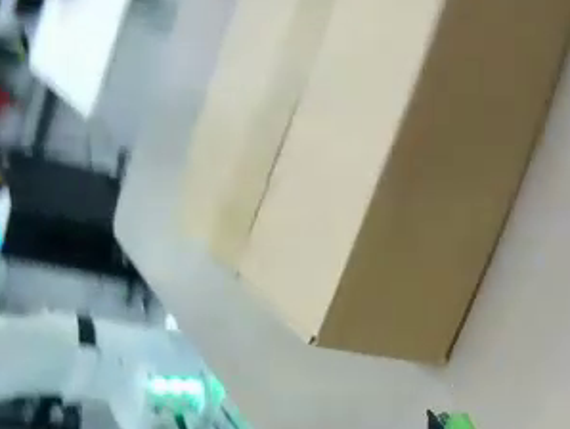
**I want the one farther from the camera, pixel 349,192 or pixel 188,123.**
pixel 188,123

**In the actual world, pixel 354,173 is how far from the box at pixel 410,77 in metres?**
0.060

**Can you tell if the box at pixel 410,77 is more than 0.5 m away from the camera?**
no

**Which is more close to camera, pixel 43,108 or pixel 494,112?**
pixel 494,112

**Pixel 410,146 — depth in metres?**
0.356

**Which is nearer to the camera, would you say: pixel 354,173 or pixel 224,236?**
pixel 354,173

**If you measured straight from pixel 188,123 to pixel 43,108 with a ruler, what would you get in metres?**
5.109

